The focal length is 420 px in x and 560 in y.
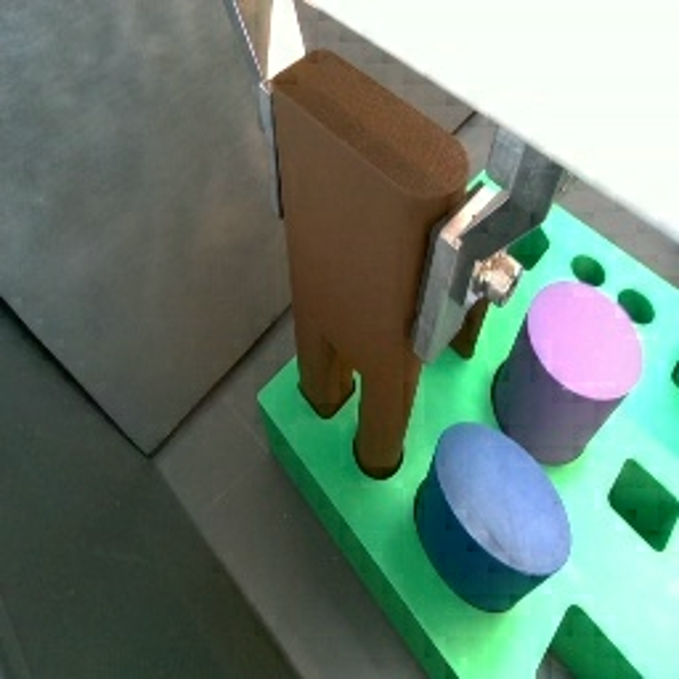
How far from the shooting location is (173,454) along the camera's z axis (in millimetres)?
270

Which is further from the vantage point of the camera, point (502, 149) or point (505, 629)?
point (505, 629)

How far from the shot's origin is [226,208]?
0.288 m

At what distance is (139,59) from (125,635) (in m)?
0.243

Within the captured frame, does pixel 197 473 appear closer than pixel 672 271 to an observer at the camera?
Yes

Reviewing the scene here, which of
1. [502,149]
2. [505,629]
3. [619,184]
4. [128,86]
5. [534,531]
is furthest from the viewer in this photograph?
[128,86]

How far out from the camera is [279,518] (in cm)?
24.9

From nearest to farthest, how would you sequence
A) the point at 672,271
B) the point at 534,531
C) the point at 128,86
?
the point at 534,531
the point at 128,86
the point at 672,271

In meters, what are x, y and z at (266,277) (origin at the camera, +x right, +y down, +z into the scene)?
(-0.048, -0.036, 0.306)

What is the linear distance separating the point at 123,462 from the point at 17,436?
0.251 feet

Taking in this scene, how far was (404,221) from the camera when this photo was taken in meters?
0.111

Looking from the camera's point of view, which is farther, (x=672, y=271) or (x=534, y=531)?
(x=672, y=271)

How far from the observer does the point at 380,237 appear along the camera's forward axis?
0.400 ft

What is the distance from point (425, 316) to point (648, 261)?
0.317 m

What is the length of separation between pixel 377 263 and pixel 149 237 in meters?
0.188

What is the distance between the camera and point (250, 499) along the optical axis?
0.255 metres

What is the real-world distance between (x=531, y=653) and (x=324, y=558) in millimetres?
110

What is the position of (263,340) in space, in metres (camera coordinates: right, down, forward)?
(-0.050, -0.001, 0.309)

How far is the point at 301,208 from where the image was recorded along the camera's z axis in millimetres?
149

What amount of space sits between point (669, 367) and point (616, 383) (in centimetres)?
9.4

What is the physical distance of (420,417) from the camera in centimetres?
22.0

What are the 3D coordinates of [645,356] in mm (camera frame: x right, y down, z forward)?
(182, 6, 238)

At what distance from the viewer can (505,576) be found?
0.481 feet
